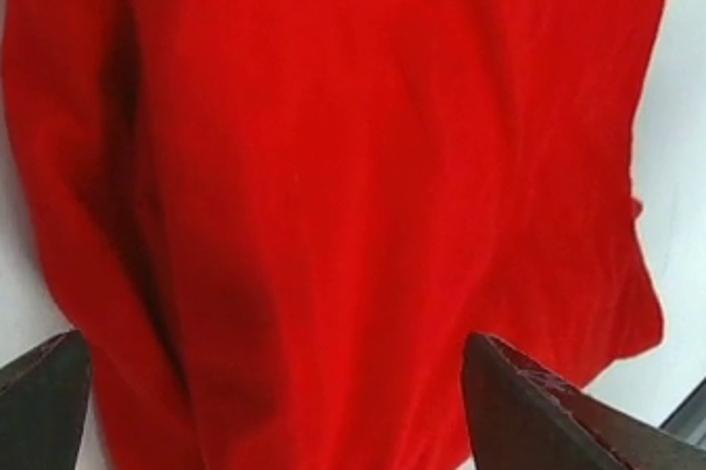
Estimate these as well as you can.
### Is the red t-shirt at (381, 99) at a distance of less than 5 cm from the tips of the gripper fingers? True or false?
false

